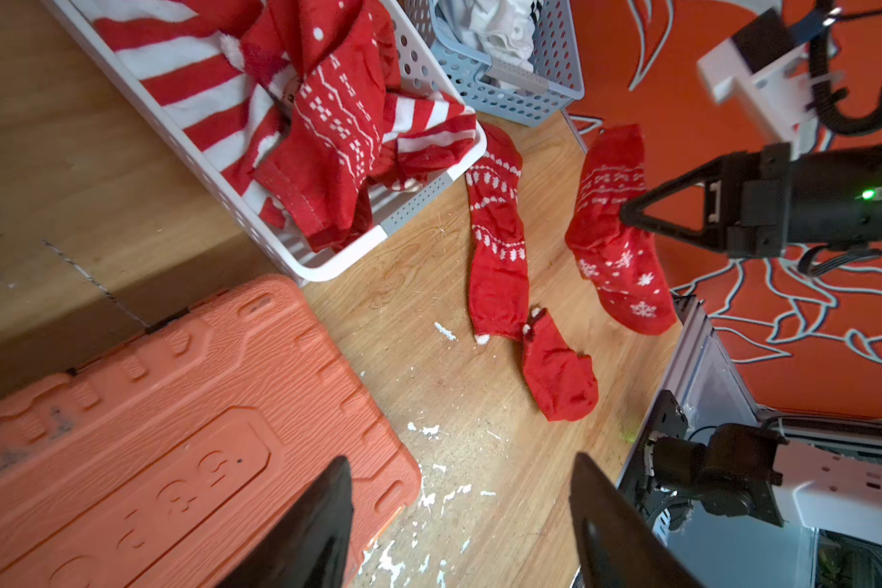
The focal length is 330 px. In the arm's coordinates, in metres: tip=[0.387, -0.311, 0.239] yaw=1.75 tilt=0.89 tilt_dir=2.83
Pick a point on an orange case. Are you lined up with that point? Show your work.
Orange case: at (150, 459)
Spot straight below the gripper: (342, 422)
Error right in the image ≈ -0.099 m
Error up in the image ≈ -0.013 m
Image right, in the arm's axes = (cos(yaw), sin(yaw)) = (cos(1.75), sin(1.75)) = (-0.178, 0.984)
Image up, in the arm's axes = (-sin(yaw), cos(yaw)) = (-0.984, -0.178)
Move = error right × image right + error up × image up = -0.099 × (-0.178, 0.984) + (-0.013) × (-0.984, -0.178) = (0.030, -0.095) m
New position = tip + move = (0.387, -0.311) + (0.030, -0.095) = (0.417, -0.406) m
Length of the move = √(0.030² + (-0.095)²) = 0.100 m
Lined up (within 0.02 m)? 0.100 ≥ 0.02, so no
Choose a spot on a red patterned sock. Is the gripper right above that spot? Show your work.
Red patterned sock: at (501, 269)
Spot straight below the gripper: (342, 422)
Error right in the image ≈ 0.177 m
Error up in the image ≈ 0.146 m
Image right, in the arm's axes = (cos(yaw), sin(yaw)) = (cos(1.75), sin(1.75)) = (-0.178, 0.984)
Image up, in the arm's axes = (-sin(yaw), cos(yaw)) = (-0.984, -0.178)
Move = error right × image right + error up × image up = 0.177 × (-0.178, 0.984) + 0.146 × (-0.984, -0.178) = (-0.175, 0.148) m
New position = tip + move = (0.387, -0.311) + (-0.175, 0.148) = (0.212, -0.163) m
Length of the move = √((-0.175)² + 0.148²) = 0.229 m
Lined up (within 0.02 m)? 0.229 ≥ 0.02, so no
